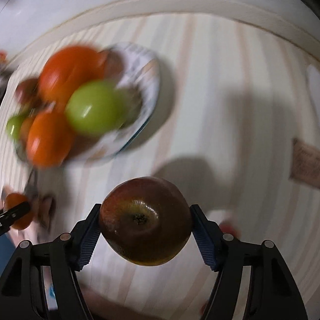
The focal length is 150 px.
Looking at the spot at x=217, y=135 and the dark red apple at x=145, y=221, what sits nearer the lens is the dark red apple at x=145, y=221.
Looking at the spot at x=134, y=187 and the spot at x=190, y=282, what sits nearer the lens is the spot at x=134, y=187.
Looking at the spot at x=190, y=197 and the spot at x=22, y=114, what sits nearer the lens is the spot at x=190, y=197.
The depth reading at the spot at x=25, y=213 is 14 centimeters.
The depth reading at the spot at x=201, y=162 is 13 centimeters.
